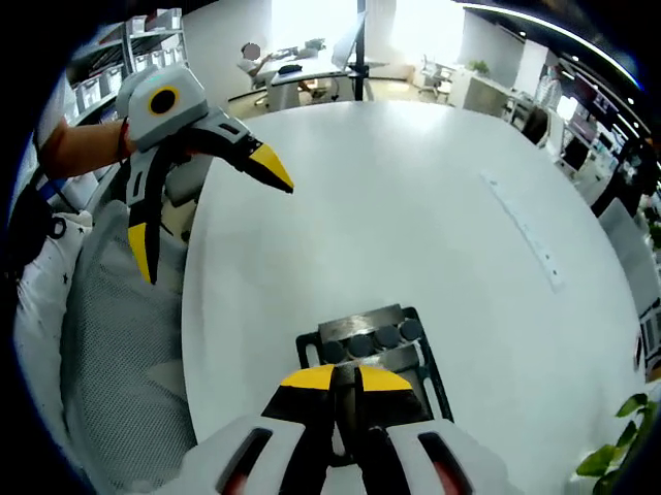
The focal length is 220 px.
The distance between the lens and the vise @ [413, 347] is 18 cm.
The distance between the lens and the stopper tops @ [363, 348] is 16 cm.
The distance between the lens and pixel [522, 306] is 23 cm.
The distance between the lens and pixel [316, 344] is 22 cm.
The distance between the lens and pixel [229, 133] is 16 cm.
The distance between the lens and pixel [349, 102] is 58 cm.
